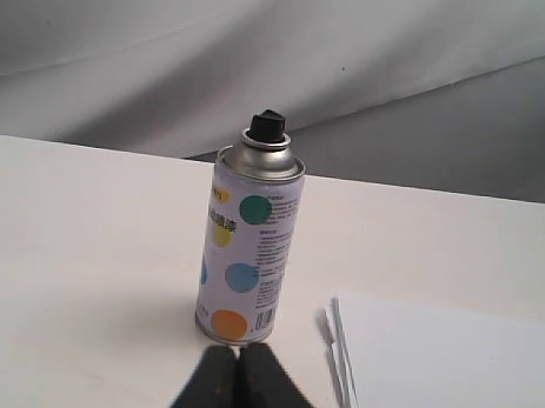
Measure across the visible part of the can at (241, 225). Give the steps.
True size ~ 5.7 cm
Opposite edges: (208, 219), (292, 236)
Size in the image = sqrt((292 - 208)**2 + (236 - 219)**2) = 86 px
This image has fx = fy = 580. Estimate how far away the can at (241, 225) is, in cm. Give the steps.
Depth = focal length * true size / size in the image = 580 * 5.7 / 86 = 38.4 cm
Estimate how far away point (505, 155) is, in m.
0.981
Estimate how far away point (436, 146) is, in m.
0.968
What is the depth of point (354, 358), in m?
0.414
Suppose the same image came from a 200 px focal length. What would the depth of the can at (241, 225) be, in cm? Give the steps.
Depth = focal length * true size / size in the image = 200 * 5.7 / 86 = 13.3 cm
